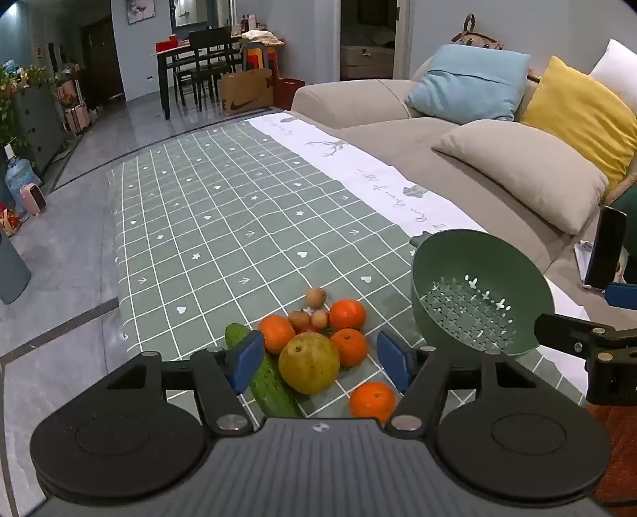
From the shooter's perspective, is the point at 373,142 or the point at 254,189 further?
the point at 373,142

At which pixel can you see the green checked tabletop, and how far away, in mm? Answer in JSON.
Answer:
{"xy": [207, 239], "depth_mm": 483}

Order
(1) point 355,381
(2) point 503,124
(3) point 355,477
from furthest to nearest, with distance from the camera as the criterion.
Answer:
1. (2) point 503,124
2. (1) point 355,381
3. (3) point 355,477

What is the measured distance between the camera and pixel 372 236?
48.1 cm

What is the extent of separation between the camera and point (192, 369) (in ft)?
0.267

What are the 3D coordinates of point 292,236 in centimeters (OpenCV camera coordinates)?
(-4.5, -4.7, 48.4)

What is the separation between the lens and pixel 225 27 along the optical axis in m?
2.038

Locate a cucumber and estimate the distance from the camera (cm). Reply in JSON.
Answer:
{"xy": [267, 377], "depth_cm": 28.1}

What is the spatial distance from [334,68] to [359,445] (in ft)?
9.098

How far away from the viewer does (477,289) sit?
1.312 feet

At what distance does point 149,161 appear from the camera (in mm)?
740

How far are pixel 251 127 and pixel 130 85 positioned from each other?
14.095ft

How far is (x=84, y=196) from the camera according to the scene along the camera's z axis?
1.464m

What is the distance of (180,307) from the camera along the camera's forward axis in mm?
382

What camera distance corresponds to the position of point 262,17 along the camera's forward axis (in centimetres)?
236.1

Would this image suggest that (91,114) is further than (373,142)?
Yes

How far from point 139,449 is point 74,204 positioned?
2.128m

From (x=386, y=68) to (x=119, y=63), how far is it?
3934 millimetres

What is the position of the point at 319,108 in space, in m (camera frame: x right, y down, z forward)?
(-0.002, -0.549, 0.939)

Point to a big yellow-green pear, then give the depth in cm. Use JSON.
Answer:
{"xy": [308, 363], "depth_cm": 26.4}
